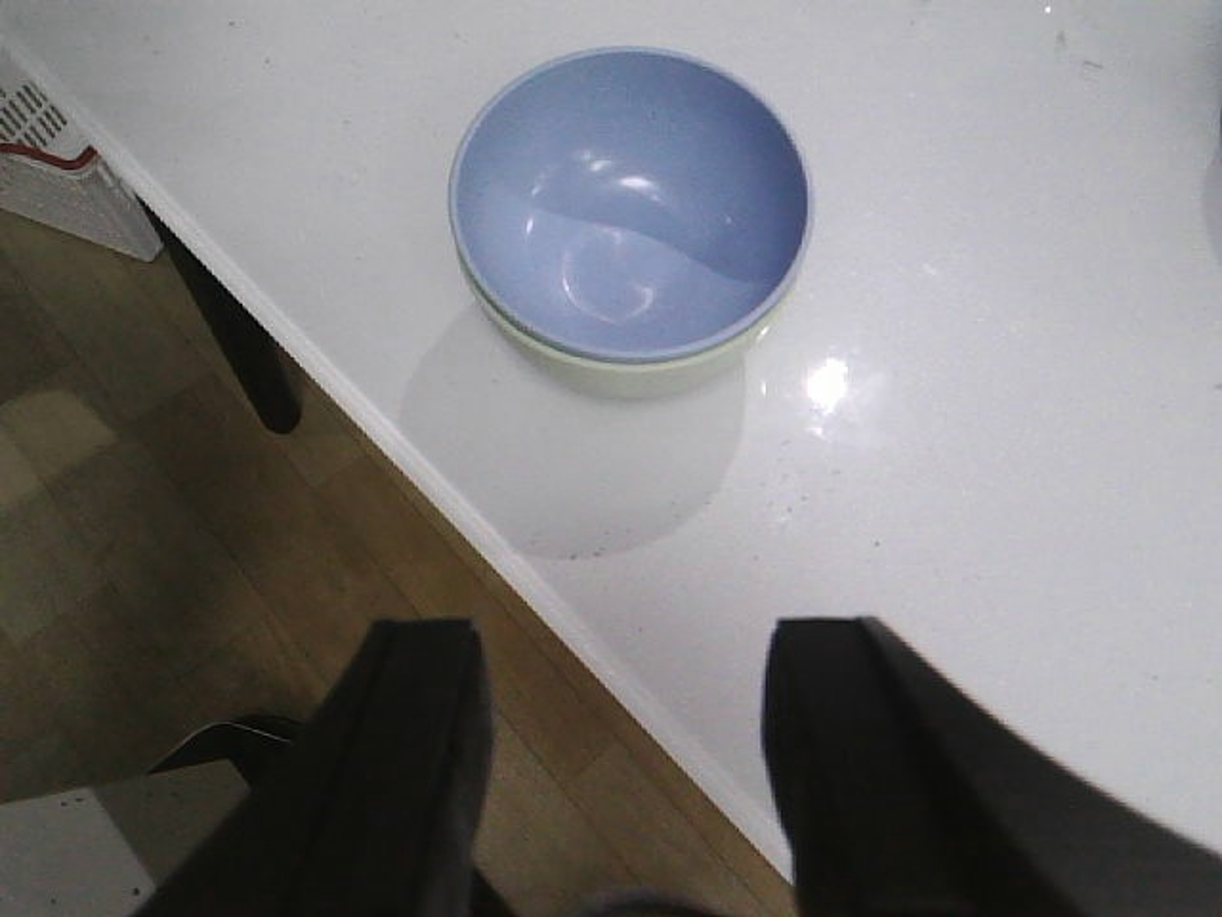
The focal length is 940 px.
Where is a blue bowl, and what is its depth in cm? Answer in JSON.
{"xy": [631, 195], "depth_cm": 40.8}
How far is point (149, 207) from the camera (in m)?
0.444
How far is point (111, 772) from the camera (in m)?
1.028
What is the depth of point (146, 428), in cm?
122.4
